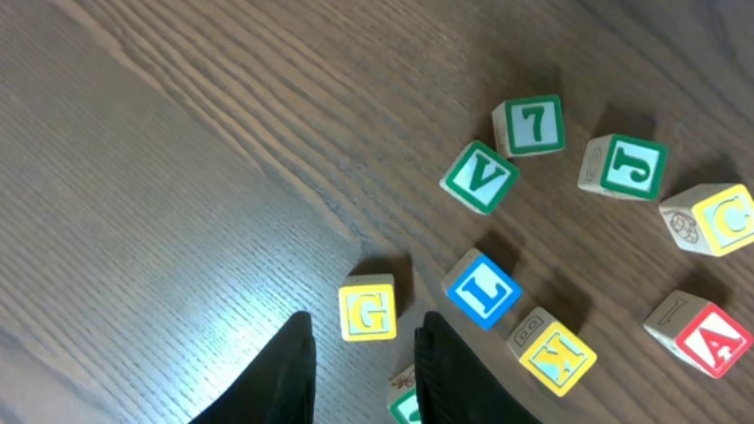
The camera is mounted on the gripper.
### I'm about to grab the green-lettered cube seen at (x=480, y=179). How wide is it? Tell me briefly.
roughly 3.2 cm

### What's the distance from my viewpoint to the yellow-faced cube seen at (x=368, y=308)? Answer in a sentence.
The depth is 24.0 cm.

